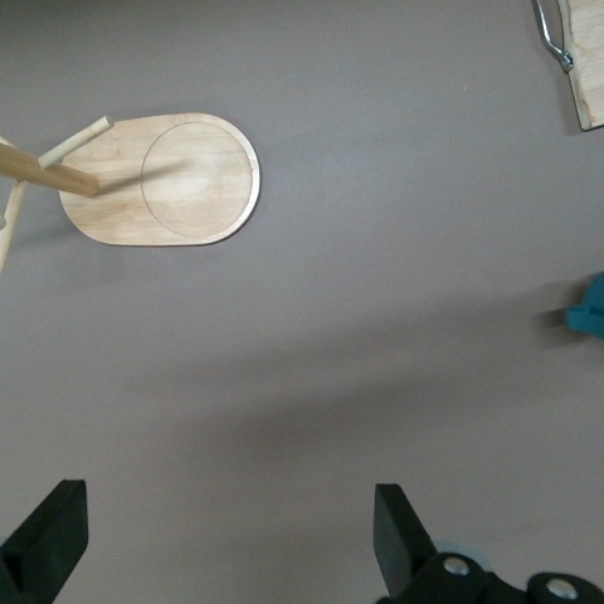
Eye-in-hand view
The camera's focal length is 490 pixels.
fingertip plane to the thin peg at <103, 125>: 22.9 centimeters.
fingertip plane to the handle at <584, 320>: 29.3 centimeters.
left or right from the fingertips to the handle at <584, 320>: Right.
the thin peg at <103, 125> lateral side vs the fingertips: Left.
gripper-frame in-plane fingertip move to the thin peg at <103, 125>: Left 11.4 centimeters, up 18.4 centimeters.
